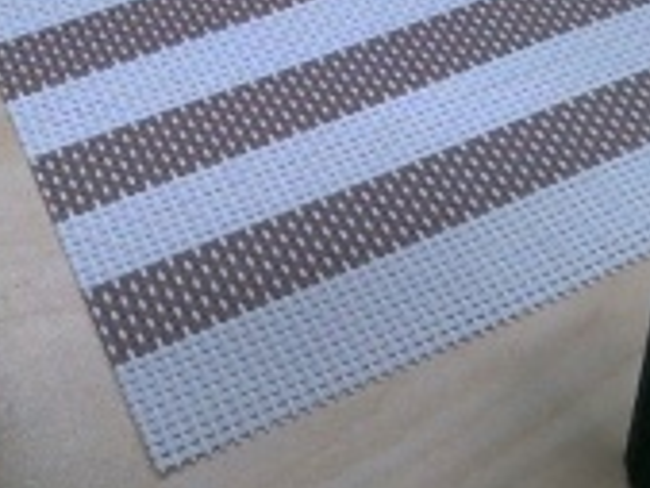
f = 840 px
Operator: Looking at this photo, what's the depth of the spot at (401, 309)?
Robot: The depth is 11.0 cm.
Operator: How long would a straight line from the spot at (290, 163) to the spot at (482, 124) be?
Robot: Looks like 2.9 cm.
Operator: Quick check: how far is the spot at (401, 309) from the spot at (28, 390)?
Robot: Estimated: 4.8 cm.
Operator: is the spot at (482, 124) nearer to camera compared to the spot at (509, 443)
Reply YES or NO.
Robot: NO.
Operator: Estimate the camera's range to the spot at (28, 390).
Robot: The spot at (28, 390) sits about 9.8 cm away.
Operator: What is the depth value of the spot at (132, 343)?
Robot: Approximately 10.2 cm.
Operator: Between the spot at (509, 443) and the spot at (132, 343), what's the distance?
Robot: They're about 4.7 cm apart.
